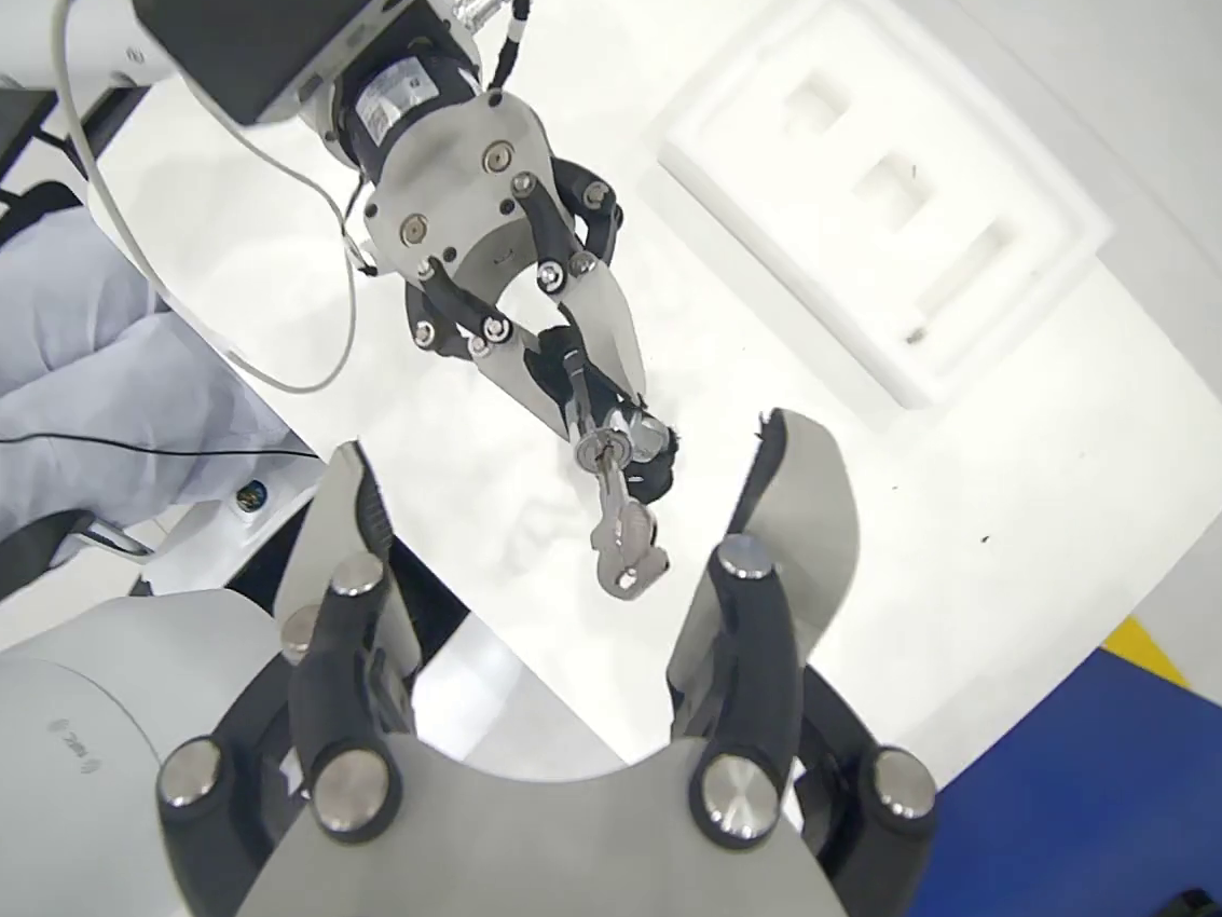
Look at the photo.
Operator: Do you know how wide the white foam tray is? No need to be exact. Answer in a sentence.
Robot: I'd estimate 219 millimeters.
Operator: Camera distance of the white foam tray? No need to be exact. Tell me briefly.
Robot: Estimated at 389 millimeters.
